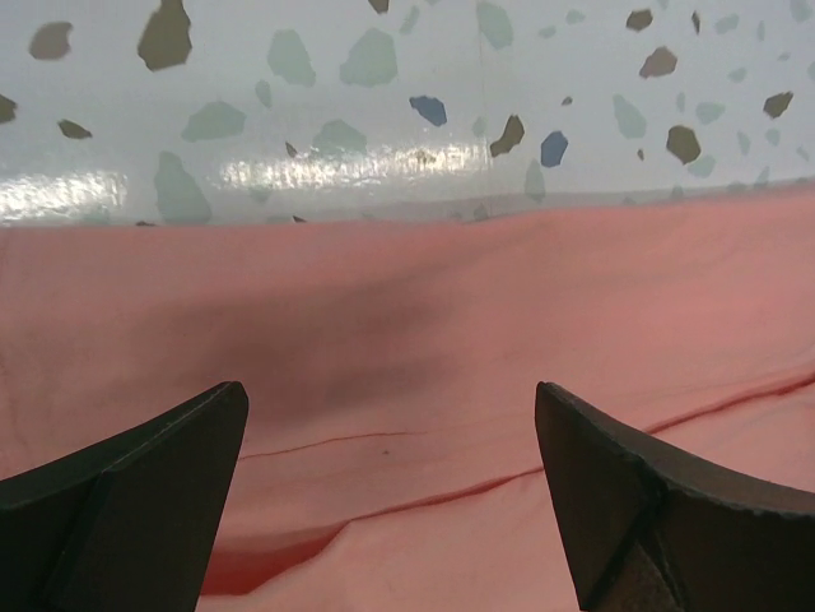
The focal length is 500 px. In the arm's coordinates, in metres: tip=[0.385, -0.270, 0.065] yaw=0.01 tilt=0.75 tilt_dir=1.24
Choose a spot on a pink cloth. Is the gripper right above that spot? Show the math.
Pink cloth: pixel (389, 349)
Where the gripper would land: (354, 354)
Error right in the image ≈ 0.014 m
Error up in the image ≈ 0.001 m
Image right, in the arm's axes = (cos(yaw), sin(yaw)) = (cos(0.01), sin(0.01)) = (1.000, 0.010)
Image up, in the arm's axes = (-sin(yaw), cos(yaw)) = (-0.010, 1.000)
Move = error right × image right + error up × image up = 0.014 × (1.000, 0.010) + 0.001 × (-0.010, 1.000) = (0.014, 0.001) m
Target = tip + move = (0.385, -0.270) + (0.014, 0.001) = (0.399, -0.269) m
Length of the move = √(0.014² + 0.001²) = 0.014 m
Lined up (within 0.02 m)? 0.014 < 0.02, so yes
